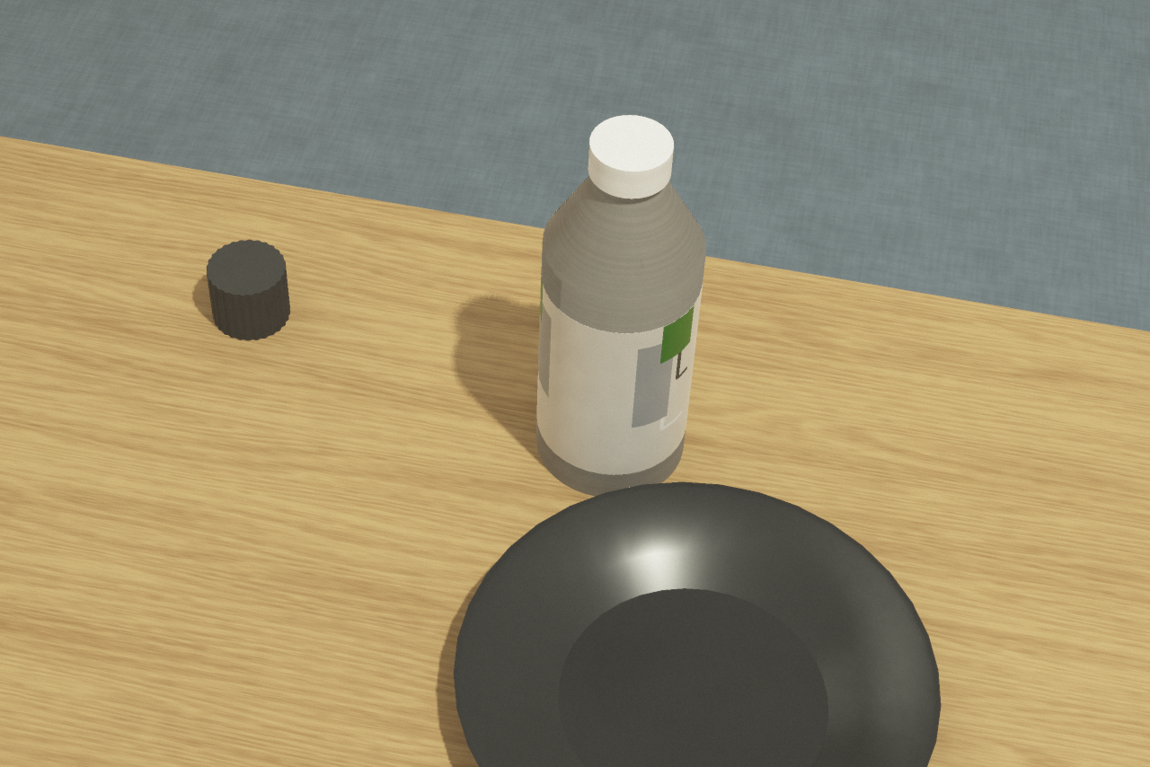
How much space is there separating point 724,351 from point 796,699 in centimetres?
18.0

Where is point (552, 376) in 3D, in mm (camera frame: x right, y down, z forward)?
(-9, -3, 785)

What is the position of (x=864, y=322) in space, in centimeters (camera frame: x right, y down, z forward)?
(12.8, -2.7, 89.0)

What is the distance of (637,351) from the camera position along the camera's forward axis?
0.755 m

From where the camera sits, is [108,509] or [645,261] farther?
[108,509]

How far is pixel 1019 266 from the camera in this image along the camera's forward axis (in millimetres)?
2107

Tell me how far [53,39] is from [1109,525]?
1.745 meters

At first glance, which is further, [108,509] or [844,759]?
[108,509]

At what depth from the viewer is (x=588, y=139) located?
2.215 m

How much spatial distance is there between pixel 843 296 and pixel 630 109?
1.379 meters

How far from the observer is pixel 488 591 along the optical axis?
761 millimetres

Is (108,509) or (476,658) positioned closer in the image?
(476,658)

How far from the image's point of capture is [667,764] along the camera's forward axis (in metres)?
0.734

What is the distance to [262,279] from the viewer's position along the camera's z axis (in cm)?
85.6

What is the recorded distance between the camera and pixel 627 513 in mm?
792

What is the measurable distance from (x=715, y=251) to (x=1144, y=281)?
44.6cm

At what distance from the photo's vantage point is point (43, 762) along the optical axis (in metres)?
0.730
